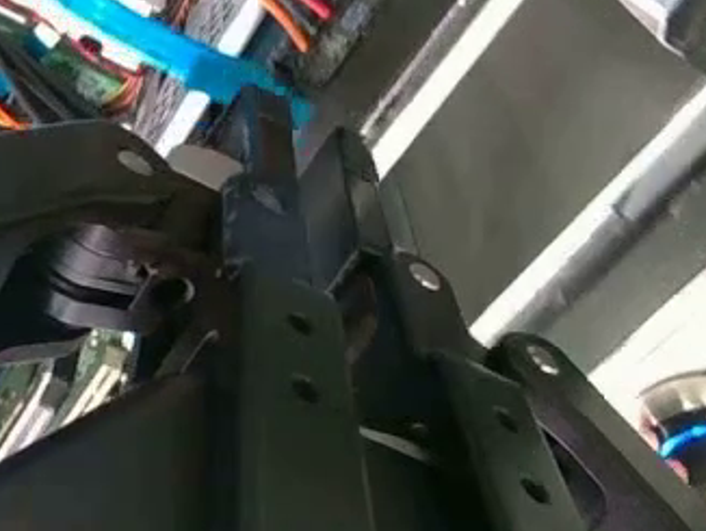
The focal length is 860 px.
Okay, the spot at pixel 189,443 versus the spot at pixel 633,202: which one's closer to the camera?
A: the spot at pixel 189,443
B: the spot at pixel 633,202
A
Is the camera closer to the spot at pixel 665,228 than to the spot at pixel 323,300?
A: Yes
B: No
B
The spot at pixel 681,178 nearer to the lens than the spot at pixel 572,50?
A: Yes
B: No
A
